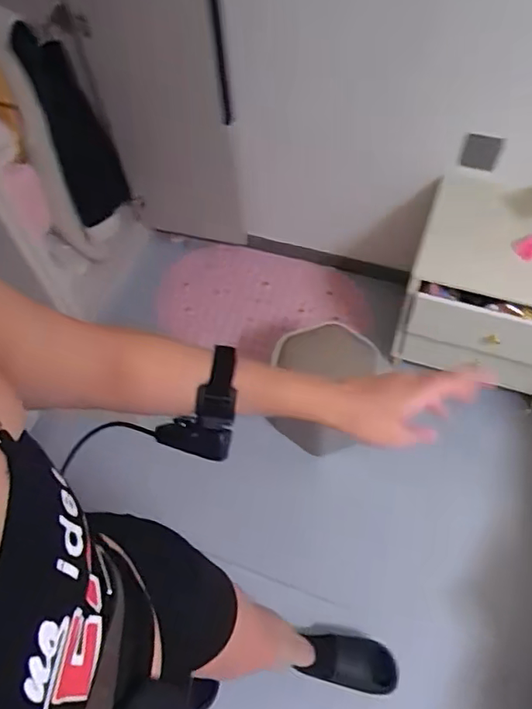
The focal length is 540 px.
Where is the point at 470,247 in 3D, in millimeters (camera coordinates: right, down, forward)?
(497, -262, 1320)

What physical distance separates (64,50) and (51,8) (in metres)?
0.087

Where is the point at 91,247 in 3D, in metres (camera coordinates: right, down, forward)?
(-0.523, -0.322, 1.623)

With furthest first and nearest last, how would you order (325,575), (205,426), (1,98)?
(325,575) > (1,98) > (205,426)

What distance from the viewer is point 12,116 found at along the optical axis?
130.2 centimetres

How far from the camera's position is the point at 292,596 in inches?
66.81

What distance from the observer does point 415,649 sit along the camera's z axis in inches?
60.83

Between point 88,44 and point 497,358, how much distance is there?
1260 mm

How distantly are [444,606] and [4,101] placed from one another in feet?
5.874

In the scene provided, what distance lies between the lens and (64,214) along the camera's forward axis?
1.470m

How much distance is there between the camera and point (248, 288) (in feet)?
5.804

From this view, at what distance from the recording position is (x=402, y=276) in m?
1.717

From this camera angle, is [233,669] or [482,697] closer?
[233,669]

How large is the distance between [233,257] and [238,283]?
0.096m

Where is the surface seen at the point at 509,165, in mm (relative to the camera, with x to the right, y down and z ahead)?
(594, -460, 1322)

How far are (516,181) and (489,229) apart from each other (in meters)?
0.145

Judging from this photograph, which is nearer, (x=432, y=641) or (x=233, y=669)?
(x=233, y=669)

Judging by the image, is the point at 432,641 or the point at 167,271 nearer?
the point at 432,641

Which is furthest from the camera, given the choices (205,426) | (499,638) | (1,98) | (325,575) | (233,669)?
(325,575)

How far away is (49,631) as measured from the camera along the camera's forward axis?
0.282m

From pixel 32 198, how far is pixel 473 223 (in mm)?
1100

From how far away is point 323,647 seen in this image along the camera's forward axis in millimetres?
1193

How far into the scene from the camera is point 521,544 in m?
1.571
